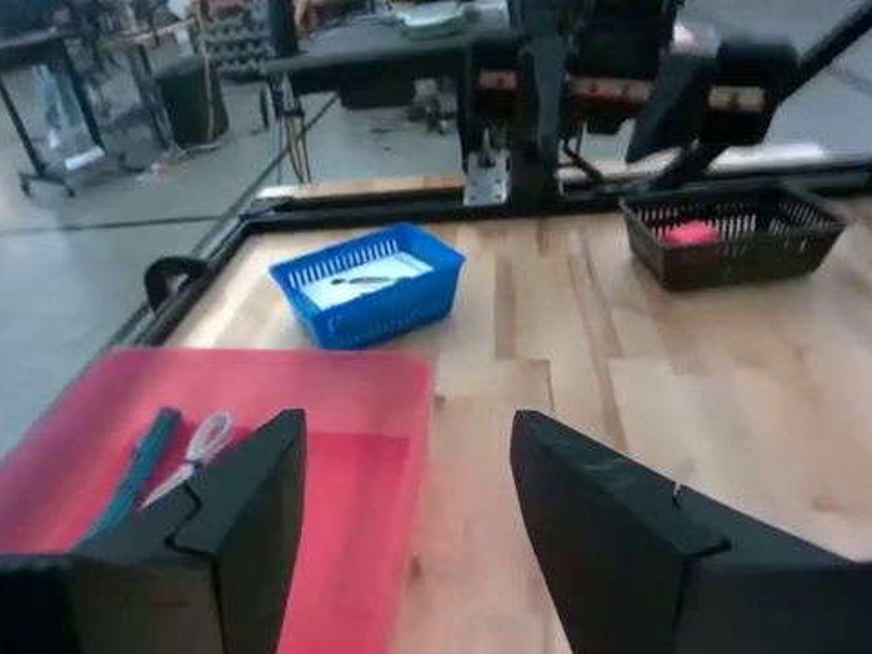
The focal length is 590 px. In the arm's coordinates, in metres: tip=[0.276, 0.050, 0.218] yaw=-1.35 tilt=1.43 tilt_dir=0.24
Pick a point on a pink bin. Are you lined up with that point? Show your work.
Pink bin: pixel (371, 453)
Going straight down, the gripper lands: below the picture
Gap right in the picture ≈ -0.030 m
Gap up in the picture ≈ 0.237 m
Picture right, in the arm's axes = (cos(yaw), sin(yaw)) = (cos(-1.35), sin(-1.35)) = (0.219, -0.976)
Picture up, in the arm's axes = (-sin(yaw), cos(yaw)) = (0.976, 0.219)
Move = gap right · picture right + gap up · picture up = -0.030 · (0.219, -0.976) + 0.237 · (0.976, 0.219) = (0.225, 0.081) m
Target = tip + move = (0.276, 0.050) + (0.225, 0.081) = (0.501, 0.131) m
Length of the move = √(0.225² + 0.081²) = 0.239 m
Lined up (within 0.02 m)? 0.239 ≥ 0.02, so no
